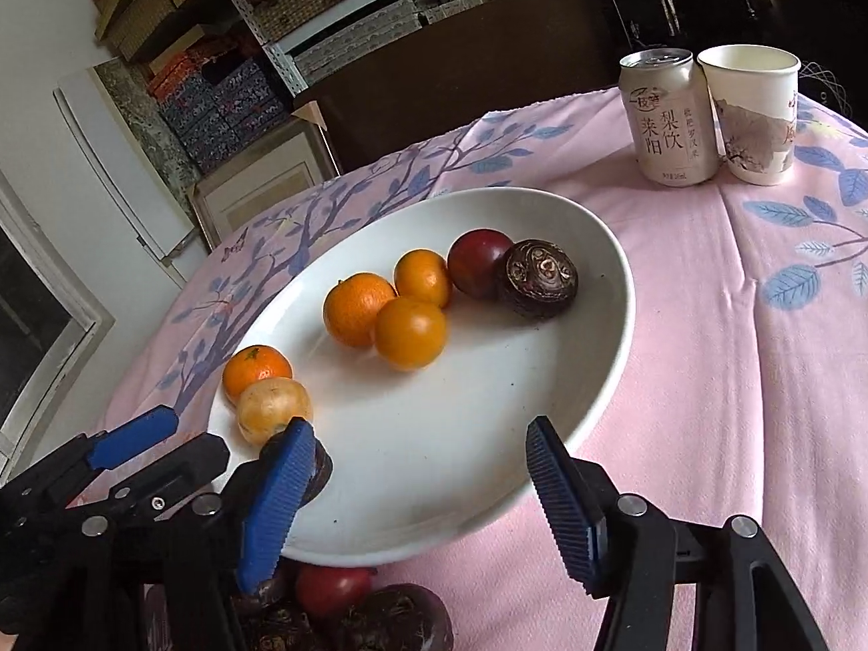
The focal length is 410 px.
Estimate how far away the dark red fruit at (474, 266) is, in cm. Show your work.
Actual span ≈ 3.7 cm
Endpoints: (466, 293), (486, 229)
Apparent span = √((486 − 466)² + (293 − 229)²) = 67 px
Depth = focal length × actual span / apparent span = 410 × 3.7 / 67 = 22.6 cm
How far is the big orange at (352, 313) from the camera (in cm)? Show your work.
Actual span ≈ 4.4 cm
Endpoints: (339, 341), (372, 273)
Apparent span = √((372 − 339)² + (341 − 273)²) = 76 px
Depth = focal length × actual span / apparent span = 410 × 4.4 / 76 = 23.7 cm
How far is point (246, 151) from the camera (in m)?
1.17
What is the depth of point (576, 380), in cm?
16.2
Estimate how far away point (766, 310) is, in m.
0.14
